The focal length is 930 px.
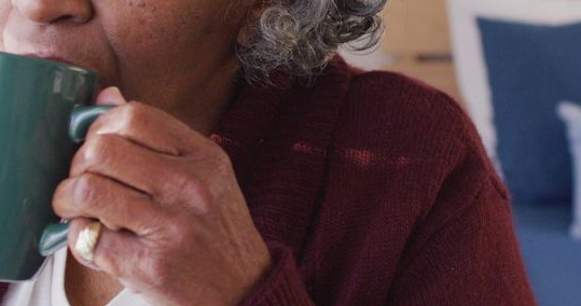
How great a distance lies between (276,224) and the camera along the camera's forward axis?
0.87m

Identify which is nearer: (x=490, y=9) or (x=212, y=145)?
(x=212, y=145)

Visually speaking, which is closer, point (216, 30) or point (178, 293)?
point (178, 293)

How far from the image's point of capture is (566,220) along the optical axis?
2157 millimetres

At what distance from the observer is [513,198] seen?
2242 mm

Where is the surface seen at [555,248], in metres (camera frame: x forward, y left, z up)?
(1.98, -0.57, -0.20)

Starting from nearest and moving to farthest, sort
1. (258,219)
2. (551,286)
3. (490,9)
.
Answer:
1. (258,219)
2. (551,286)
3. (490,9)

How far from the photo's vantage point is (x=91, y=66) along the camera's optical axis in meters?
0.79

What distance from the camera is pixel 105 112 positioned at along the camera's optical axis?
1.95ft

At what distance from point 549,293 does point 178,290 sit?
1301mm

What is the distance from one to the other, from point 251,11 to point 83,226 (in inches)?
15.7

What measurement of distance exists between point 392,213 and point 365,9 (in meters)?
0.25

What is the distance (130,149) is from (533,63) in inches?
71.2

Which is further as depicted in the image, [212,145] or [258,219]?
[258,219]

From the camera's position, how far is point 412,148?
0.93 metres

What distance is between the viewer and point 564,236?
2052 mm

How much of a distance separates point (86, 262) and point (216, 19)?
0.34m

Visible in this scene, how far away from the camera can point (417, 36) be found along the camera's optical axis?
2598 millimetres

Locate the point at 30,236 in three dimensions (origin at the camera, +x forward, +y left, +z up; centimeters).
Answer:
(60, 17, -5)

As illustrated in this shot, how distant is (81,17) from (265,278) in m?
0.28

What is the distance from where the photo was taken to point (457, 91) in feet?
8.59

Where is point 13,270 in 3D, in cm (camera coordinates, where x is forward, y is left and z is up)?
(61, 18, -8)

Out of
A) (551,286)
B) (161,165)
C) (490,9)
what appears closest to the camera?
(161,165)
